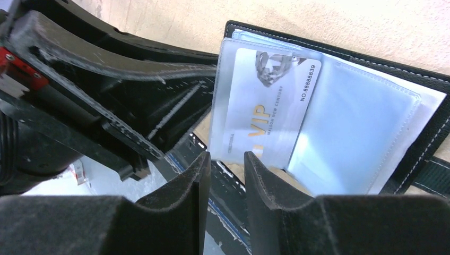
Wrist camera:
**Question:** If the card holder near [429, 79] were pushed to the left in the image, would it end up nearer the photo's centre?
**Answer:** yes

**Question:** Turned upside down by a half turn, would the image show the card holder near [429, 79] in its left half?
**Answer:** yes

